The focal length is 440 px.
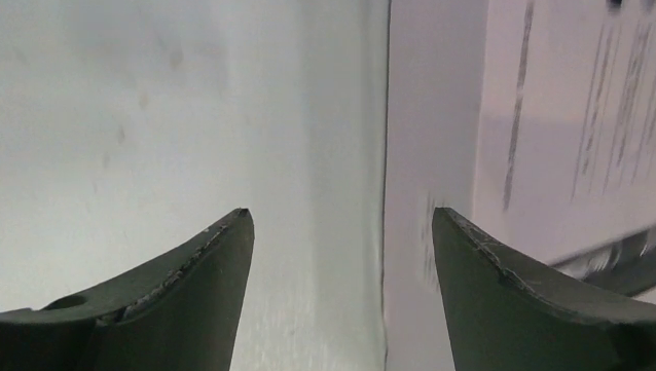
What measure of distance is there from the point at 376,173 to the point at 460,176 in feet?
0.19

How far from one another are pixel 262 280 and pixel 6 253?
0.331 feet

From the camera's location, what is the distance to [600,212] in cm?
20.0

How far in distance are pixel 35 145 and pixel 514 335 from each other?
0.16 meters

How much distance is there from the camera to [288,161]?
0.20 m

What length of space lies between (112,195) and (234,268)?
7.6cm

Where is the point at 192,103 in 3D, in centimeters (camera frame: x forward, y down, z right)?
(17.2, -3.2, -5.2)

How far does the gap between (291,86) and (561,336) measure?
0.15 meters

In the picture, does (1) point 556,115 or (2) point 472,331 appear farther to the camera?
(1) point 556,115

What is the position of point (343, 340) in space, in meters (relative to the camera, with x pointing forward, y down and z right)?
(0.251, 0.086, 0.009)

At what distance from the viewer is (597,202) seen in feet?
0.64

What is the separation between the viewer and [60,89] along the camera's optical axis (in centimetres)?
15.3

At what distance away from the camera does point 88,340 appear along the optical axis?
5.7 cm

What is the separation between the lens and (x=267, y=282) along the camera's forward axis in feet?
0.71

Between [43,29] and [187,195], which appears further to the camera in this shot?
[187,195]

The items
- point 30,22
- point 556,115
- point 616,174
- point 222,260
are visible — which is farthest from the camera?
point 616,174

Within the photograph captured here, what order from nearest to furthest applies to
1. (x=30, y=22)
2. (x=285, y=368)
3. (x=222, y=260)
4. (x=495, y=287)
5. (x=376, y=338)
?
(x=495, y=287) → (x=222, y=260) → (x=30, y=22) → (x=285, y=368) → (x=376, y=338)

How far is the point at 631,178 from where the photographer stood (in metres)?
0.20

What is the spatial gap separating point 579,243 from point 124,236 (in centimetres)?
19.9

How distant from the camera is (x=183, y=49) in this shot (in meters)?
0.16

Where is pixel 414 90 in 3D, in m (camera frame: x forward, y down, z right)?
(0.182, -0.040, 0.036)

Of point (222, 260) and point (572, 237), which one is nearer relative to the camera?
point (222, 260)

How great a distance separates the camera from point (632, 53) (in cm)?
17.0
